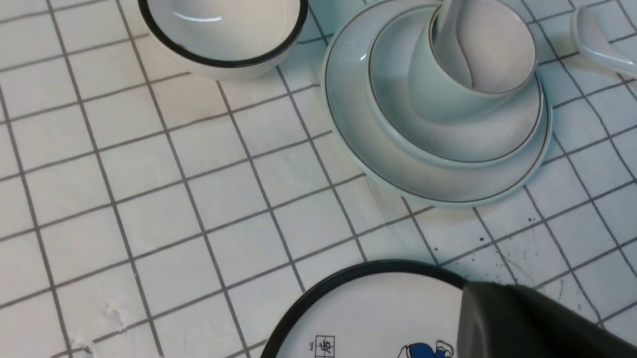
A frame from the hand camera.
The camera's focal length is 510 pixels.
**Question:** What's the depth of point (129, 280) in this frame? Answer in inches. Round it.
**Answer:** approximately 12 in

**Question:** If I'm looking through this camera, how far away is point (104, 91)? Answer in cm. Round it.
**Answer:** approximately 36 cm

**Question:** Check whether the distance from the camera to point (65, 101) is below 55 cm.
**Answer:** yes

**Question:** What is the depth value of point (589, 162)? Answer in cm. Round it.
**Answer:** approximately 41 cm

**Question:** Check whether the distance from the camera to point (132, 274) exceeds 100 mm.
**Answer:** yes

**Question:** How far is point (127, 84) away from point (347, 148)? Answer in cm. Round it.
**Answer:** approximately 16 cm

